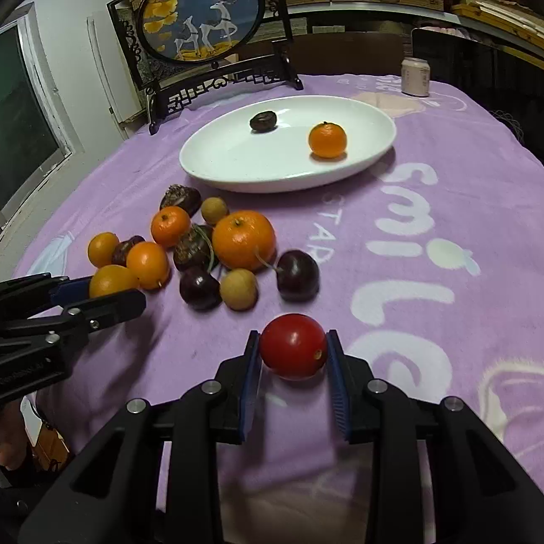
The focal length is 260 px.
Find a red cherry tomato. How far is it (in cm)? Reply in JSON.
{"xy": [293, 352], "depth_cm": 10.6}
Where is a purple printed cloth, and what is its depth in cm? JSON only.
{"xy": [487, 218], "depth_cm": 17.9}
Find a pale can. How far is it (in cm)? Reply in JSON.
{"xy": [415, 76], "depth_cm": 37.9}
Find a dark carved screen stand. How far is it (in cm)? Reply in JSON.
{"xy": [215, 84], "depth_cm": 50.3}
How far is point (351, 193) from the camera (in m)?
0.222
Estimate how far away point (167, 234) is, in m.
0.197
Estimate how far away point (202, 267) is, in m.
0.180
